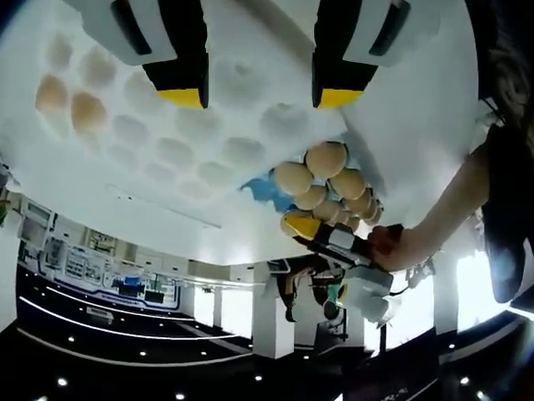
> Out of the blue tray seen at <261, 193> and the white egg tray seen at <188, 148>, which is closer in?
The white egg tray.
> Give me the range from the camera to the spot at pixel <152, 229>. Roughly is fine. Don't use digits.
Fifty-two centimetres.
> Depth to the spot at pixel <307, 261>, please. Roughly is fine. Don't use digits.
Two hundred ten centimetres.
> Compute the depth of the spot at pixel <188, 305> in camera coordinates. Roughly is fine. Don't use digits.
Five hundred forty-nine centimetres.
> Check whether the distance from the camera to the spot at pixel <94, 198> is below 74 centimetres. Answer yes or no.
Yes.
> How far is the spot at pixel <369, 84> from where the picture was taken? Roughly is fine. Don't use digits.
Thirteen centimetres.
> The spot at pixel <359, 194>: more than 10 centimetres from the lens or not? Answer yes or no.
Yes.
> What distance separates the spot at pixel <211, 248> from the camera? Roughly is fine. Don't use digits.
Sixty-nine centimetres.
